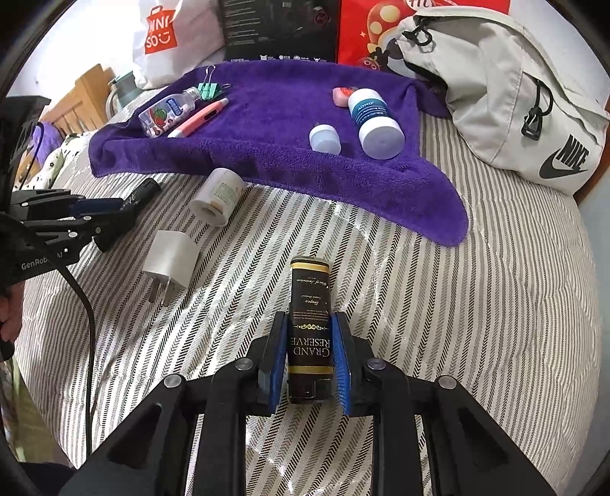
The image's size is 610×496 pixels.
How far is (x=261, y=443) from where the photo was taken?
9.4 cm

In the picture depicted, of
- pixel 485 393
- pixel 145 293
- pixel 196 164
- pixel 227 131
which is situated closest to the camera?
pixel 485 393

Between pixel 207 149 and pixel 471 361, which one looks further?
pixel 207 149

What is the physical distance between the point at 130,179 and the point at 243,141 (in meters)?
0.155

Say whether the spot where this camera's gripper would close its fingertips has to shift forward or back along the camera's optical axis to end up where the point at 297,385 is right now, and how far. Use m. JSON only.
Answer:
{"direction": "back", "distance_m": 0.028}

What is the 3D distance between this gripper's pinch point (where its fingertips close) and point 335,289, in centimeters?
2.4

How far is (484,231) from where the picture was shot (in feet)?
0.509

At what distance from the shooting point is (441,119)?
230 millimetres

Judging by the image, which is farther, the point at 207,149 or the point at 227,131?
the point at 227,131

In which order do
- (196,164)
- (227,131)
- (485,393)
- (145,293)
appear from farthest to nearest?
(227,131), (196,164), (145,293), (485,393)

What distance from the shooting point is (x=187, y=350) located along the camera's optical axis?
11.6 cm

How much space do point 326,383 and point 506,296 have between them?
0.144m

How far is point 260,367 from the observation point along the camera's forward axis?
0.078 meters

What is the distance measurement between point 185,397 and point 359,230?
135 millimetres

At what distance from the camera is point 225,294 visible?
5.22 inches

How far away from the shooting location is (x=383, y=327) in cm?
12.4

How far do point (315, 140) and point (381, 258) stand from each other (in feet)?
0.331

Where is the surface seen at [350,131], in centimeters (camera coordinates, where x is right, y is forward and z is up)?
(3.8, 19.6, 12.0)

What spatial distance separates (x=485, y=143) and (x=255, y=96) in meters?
0.273

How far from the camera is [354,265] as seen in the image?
142mm

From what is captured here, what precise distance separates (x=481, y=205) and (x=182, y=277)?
241 millimetres

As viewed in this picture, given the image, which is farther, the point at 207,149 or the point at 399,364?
the point at 207,149

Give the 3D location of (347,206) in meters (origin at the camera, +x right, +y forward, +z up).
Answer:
(0.026, 0.159, 0.036)

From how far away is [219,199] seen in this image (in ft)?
0.452

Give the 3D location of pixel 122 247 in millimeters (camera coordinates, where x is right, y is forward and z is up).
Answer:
(-155, 149, 9)

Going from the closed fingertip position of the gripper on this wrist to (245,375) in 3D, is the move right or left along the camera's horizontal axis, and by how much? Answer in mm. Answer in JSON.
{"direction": "left", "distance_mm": 24}

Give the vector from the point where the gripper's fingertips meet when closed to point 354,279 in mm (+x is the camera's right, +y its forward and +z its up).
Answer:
(25, 8, 24)
